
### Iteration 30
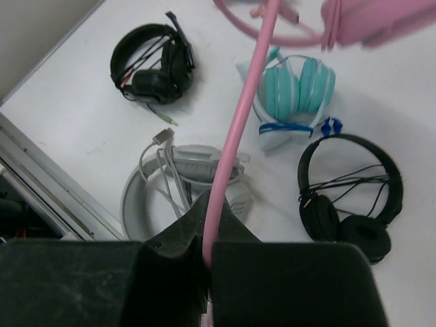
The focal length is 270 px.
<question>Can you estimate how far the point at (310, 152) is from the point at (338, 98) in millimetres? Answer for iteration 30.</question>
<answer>152mm</answer>
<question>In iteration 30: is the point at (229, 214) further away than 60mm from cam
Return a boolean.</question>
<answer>true</answer>

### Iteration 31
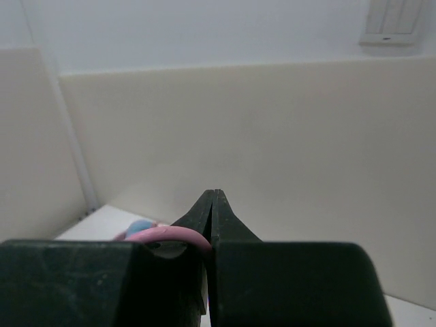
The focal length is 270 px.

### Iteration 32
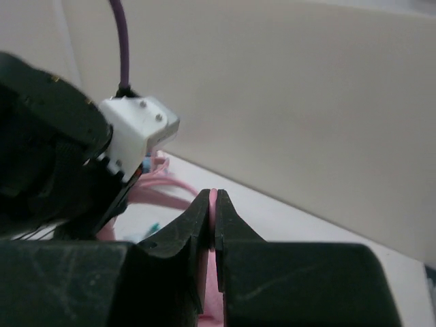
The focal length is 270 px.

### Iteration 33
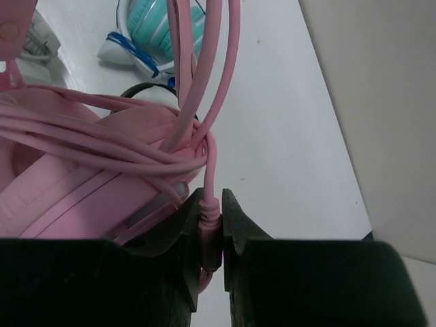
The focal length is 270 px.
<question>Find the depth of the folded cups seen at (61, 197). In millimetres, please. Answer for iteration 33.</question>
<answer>130mm</answer>
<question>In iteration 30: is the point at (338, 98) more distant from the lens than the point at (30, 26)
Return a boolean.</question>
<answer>false</answer>
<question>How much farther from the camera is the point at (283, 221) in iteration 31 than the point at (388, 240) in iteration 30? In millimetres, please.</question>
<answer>324mm</answer>
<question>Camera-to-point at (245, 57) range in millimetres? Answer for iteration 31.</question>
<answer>564mm</answer>
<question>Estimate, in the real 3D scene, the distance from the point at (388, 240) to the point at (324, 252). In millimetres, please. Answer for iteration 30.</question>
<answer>398mm</answer>
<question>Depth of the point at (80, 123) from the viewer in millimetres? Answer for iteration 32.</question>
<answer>153mm</answer>
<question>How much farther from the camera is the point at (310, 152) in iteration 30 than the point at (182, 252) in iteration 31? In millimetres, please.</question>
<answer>332mm</answer>
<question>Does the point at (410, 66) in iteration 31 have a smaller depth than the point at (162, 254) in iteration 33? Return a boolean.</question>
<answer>false</answer>
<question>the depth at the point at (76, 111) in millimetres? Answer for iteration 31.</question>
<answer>852mm</answer>
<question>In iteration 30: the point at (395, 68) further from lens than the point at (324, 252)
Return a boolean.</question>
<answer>true</answer>
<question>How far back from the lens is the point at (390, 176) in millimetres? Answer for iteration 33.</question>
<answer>586mm</answer>
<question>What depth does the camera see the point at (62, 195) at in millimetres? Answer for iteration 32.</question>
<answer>178mm</answer>
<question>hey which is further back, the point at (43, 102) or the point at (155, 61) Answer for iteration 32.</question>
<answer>the point at (155, 61)</answer>
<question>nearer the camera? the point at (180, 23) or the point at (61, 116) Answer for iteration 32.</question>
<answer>the point at (61, 116)</answer>
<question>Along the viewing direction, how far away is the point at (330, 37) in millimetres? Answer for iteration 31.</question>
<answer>481mm</answer>
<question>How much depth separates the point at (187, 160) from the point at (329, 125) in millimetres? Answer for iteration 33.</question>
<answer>491mm</answer>
